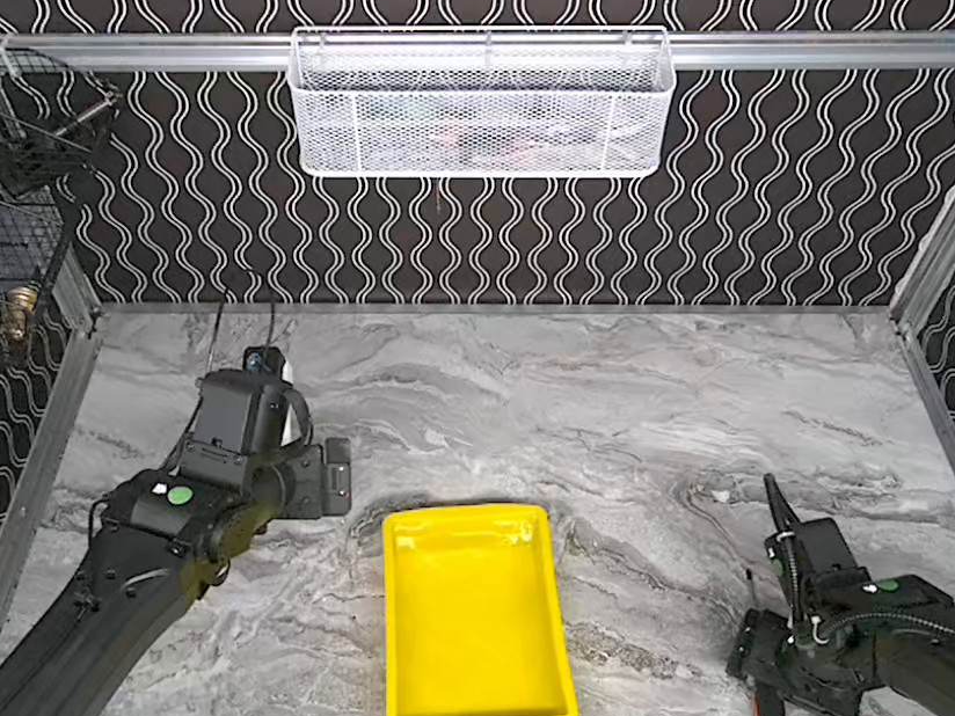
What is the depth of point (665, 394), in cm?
113.7
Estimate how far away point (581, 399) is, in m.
1.135
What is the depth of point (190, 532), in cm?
54.6
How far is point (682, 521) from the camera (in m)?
1.016
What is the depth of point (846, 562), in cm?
71.7
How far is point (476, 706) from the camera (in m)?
0.869
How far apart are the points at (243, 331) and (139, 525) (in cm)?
68.5
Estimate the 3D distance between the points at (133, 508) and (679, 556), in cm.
64.4
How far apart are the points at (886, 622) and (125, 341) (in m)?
0.988
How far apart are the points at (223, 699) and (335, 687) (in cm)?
11.5
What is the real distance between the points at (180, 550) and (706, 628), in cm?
61.6
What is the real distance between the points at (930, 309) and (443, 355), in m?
0.697
